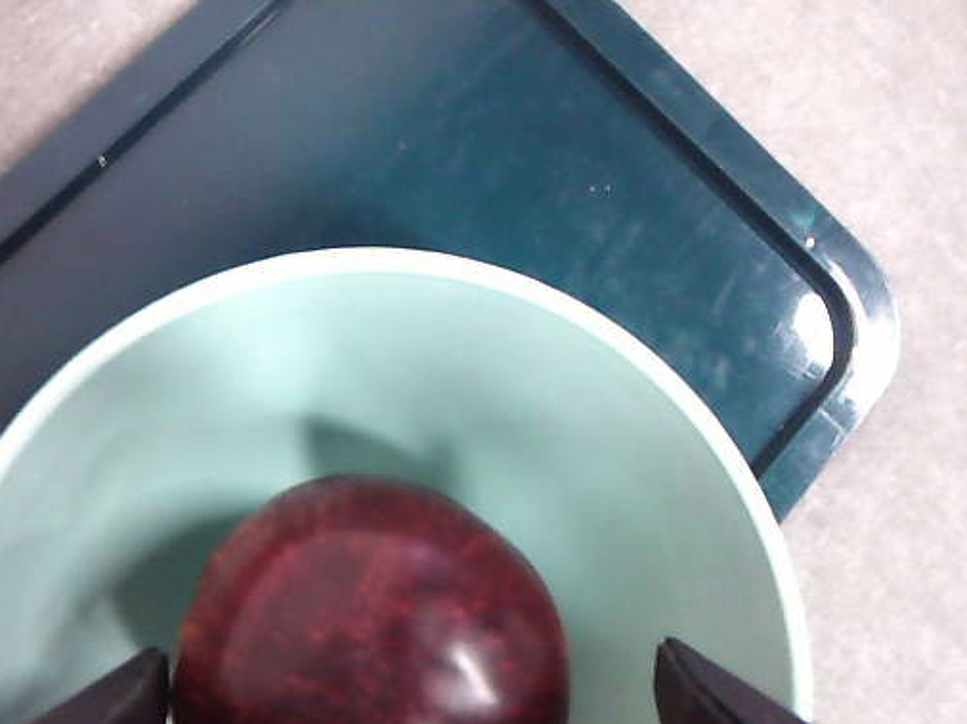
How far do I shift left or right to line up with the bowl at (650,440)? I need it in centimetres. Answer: Right by 3.6 cm
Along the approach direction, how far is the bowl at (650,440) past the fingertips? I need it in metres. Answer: About 0.024 m
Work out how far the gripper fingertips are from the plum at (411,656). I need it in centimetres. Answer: About 1.3 cm
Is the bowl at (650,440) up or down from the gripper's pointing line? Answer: Up
